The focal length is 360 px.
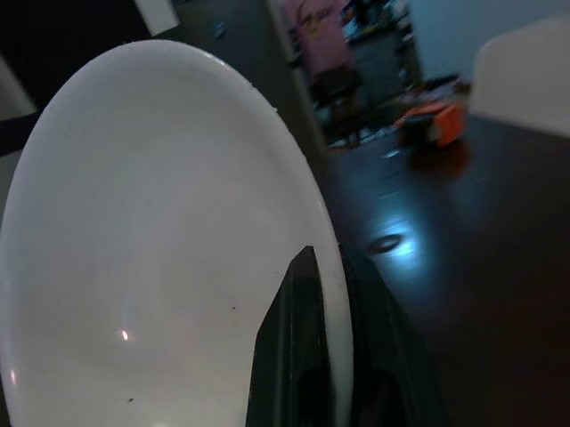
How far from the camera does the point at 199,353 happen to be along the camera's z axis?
0.133 m

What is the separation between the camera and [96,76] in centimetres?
10.6

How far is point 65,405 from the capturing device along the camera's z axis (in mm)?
136

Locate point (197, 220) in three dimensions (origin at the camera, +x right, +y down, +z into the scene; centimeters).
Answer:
(-3.2, 0.4, 13.5)

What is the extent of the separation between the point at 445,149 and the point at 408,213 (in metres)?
0.198

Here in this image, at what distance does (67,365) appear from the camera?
0.475 ft

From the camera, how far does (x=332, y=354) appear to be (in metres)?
0.070

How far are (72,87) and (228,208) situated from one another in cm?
6.0

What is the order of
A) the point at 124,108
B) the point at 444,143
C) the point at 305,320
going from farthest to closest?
the point at 444,143 > the point at 124,108 > the point at 305,320

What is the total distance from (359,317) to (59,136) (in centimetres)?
11.3

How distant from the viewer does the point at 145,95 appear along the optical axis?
0.110 meters

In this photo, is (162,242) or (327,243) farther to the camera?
(162,242)

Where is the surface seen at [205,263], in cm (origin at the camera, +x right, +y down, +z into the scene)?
(-2.9, 2.0, 13.6)

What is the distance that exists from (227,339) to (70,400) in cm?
6.6

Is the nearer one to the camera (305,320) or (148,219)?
(305,320)

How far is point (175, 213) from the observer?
0.142 metres

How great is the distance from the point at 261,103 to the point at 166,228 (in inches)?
3.22

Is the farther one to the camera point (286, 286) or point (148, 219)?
point (148, 219)

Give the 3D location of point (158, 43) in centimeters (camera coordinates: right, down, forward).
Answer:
(-3.1, -4.1, 8.9)

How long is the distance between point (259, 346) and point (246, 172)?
0.056 metres

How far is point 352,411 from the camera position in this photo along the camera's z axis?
0.218 feet

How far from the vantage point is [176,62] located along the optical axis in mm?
88

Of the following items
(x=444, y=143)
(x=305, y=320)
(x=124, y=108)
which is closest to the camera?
(x=305, y=320)
